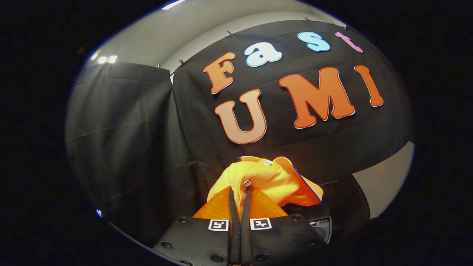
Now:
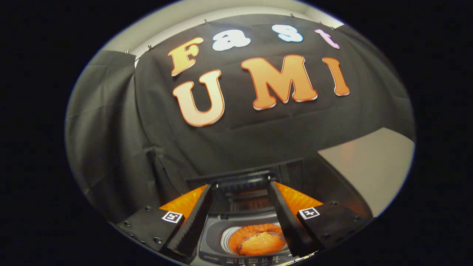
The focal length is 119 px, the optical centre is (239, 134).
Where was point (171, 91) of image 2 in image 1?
[213, 110]
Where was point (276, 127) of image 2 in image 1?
[315, 145]
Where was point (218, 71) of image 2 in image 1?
[257, 91]
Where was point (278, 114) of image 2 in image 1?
[319, 133]
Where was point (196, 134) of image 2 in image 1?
[238, 151]
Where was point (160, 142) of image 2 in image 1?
[203, 157]
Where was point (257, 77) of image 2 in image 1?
[296, 96]
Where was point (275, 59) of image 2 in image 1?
[310, 74]
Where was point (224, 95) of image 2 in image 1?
[265, 115]
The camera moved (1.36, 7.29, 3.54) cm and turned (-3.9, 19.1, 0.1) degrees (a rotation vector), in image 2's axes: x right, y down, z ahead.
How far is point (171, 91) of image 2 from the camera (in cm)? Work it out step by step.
Same point in image 1: (213, 110)
Lens distortion: too large to triangulate
Estimated depth ≈ 62.1 cm
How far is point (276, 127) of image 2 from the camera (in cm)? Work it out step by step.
Same point in image 1: (315, 145)
Lens distortion: too large to triangulate
Estimated depth ≈ 61.4 cm
